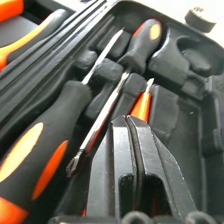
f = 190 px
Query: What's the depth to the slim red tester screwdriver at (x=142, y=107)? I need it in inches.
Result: approximately 4.8 inches
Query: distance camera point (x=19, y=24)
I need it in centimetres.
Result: approximately 13.7 centimetres
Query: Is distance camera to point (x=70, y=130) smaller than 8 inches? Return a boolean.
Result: true
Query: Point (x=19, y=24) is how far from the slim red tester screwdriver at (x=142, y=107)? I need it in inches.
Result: approximately 4.3 inches
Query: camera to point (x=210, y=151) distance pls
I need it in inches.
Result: approximately 5.1 inches
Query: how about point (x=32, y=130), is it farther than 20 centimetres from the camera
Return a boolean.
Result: false
